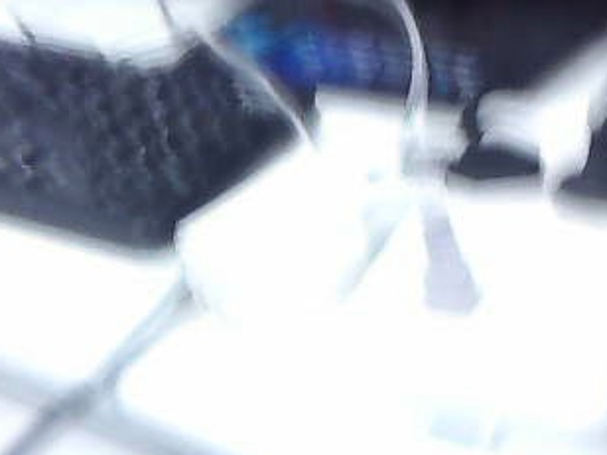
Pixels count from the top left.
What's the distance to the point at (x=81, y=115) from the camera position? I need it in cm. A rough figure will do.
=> 49 centimeters
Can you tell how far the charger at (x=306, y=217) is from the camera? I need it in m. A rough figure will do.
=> 0.34 meters
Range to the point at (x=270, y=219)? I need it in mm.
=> 347 millimeters
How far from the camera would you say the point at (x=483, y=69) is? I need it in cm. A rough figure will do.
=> 52 centimeters
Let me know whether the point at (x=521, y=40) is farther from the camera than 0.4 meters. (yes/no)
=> Yes
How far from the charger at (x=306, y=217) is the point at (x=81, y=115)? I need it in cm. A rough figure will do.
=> 20 centimeters
